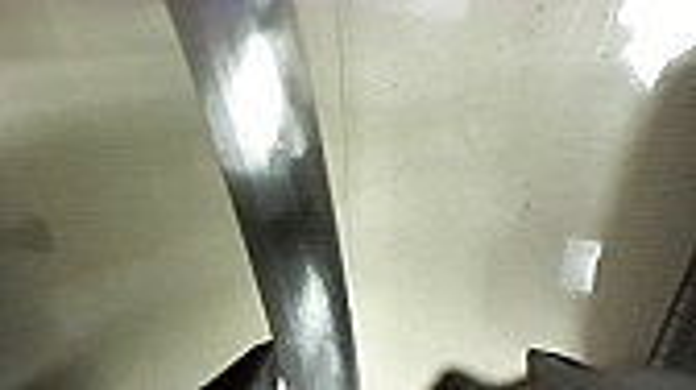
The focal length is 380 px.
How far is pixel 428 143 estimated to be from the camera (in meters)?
0.731

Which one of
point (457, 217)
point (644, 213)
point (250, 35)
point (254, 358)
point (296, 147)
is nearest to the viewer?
point (254, 358)

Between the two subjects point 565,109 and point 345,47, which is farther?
point 345,47

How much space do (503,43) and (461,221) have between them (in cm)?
33.4

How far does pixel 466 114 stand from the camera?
2.246 feet

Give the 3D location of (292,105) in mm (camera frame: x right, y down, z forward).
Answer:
(-27, -43, 182)

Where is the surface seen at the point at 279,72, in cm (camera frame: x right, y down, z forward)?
(-3.2, -5.7, 17.4)

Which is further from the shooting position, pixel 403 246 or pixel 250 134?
pixel 403 246

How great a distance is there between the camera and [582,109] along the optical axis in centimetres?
60.7

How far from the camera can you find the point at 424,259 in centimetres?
81.7

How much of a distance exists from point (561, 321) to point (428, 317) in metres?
0.269

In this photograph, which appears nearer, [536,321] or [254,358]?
[254,358]

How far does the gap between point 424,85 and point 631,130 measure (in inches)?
13.32

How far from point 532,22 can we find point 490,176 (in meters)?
0.264

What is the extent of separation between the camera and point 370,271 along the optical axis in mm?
873

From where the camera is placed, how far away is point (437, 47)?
66.9cm

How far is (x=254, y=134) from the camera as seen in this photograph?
0.582 ft

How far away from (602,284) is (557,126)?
0.991 ft

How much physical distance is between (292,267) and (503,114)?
1.891 ft

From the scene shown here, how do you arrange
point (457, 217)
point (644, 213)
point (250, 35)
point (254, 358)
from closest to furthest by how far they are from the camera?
point (254, 358)
point (250, 35)
point (644, 213)
point (457, 217)

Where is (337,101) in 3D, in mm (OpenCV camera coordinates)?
(-20, -187, 753)

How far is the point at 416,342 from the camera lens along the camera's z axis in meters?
0.905

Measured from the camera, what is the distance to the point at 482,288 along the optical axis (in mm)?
785
